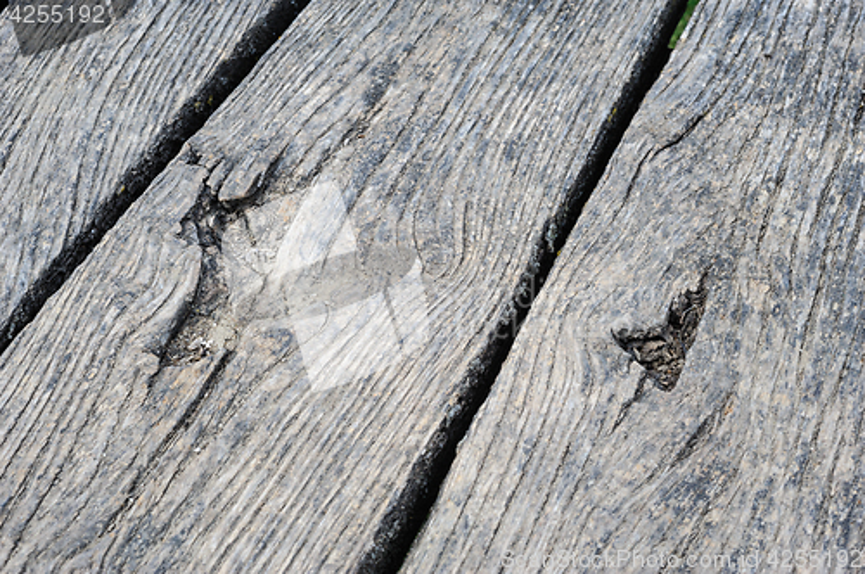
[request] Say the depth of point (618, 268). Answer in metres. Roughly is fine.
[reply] The estimated depth of point (618, 268) from the camera is 0.35 m.
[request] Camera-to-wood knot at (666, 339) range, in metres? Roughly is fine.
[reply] The wood knot at (666, 339) lies at roughly 0.34 m from the camera.
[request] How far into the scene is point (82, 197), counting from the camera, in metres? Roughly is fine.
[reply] The distance from the camera to point (82, 197) comes out to 0.38 m.
